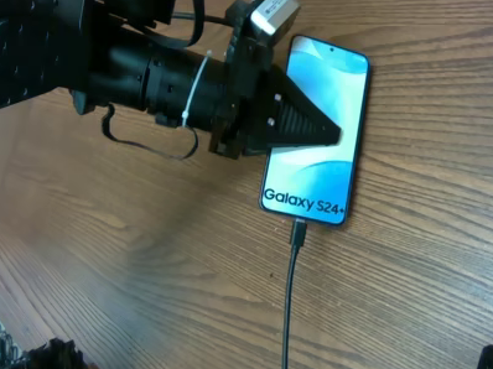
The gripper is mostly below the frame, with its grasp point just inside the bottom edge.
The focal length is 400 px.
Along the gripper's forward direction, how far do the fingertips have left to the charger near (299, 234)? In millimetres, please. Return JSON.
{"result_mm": 241}

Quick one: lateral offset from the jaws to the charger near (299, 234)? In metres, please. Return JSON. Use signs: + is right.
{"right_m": 0.013}

